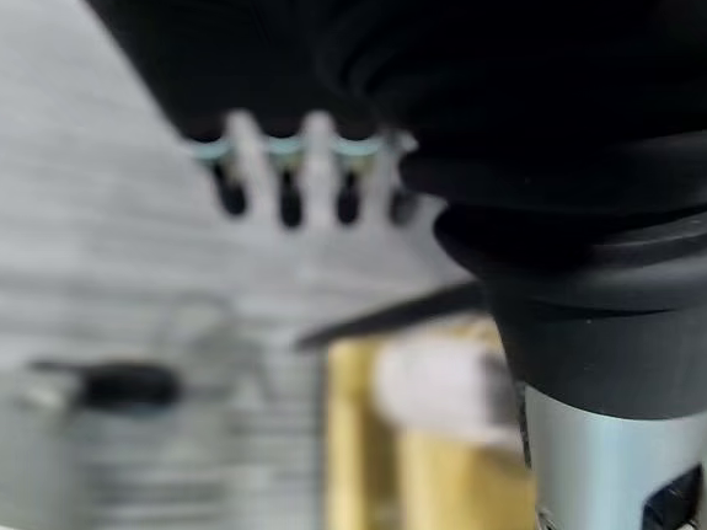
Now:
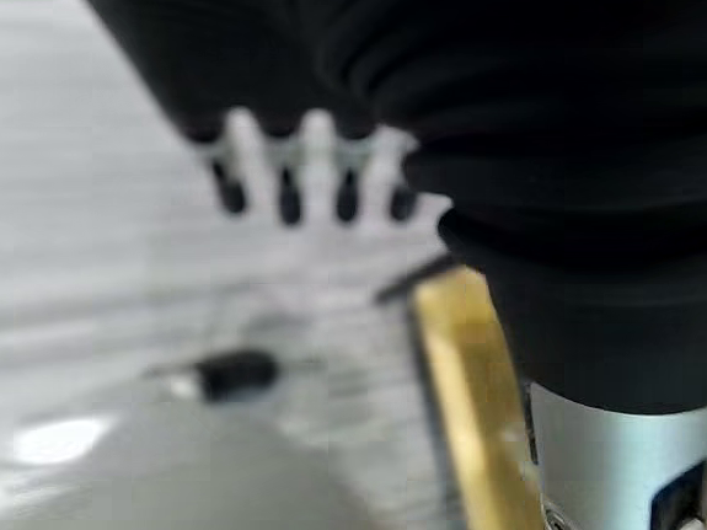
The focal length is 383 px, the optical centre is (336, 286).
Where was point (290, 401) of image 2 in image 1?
[180, 428]
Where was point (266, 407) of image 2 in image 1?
[152, 429]
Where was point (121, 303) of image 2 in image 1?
[29, 287]
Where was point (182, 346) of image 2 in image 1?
[81, 346]
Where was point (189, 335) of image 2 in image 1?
[93, 336]
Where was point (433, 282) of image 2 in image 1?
[350, 342]
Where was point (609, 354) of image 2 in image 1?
on the gripper
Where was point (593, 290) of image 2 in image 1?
on the gripper
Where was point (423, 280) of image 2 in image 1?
[341, 339]
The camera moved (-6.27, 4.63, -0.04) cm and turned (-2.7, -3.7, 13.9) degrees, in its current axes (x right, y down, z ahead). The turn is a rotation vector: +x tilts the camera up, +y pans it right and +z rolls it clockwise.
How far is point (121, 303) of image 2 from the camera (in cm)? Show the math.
In image 1: (29, 287)
Lens distortion: small
With the camera's turn undone = (29, 287) rotated by (2.7, 3.7, -13.9) degrees = (75, 337)
Disparity in x = 75 - 121 = -46 px
Pixels from centre = 75 - 336 = -261 px
Depth = (focal length * move right - pixels from centre * move ahead) / disparity = (383 * (-6.27) - (-261) * (-0.04)) / (-46) = (-2401.41 - 10.44) / (-46) = -2411.85 / (-46) = 52.4 cm
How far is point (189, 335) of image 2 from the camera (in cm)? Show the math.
In image 1: (93, 336)
Lens distortion: small
With the camera's turn undone = (93, 336) rotated by (2.7, 3.7, -13.9) degrees = (144, 368)
Disparity in x = 144 - 189 = -45 px
Pixels from centre = 144 - 336 = -192 px
Depth = (focal length * move right - pixels from centre * move ahead) / disparity = (383 * (-6.27) - (-192) * (-0.04)) / (-45) = (-2401.41 - 7.68) / (-45) = -2409.09 / (-45) = 53.5 cm
